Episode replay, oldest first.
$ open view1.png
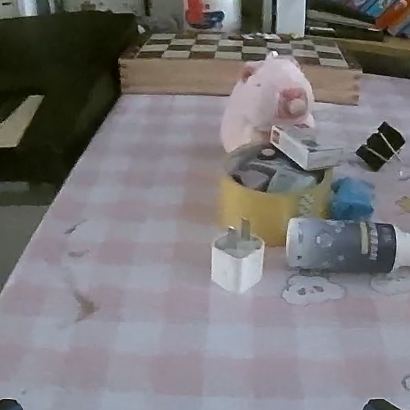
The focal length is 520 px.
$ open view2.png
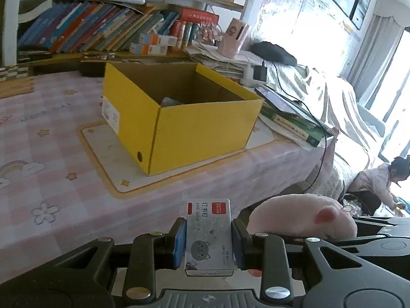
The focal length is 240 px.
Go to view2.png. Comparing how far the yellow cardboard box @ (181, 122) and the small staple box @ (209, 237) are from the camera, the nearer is the small staple box.
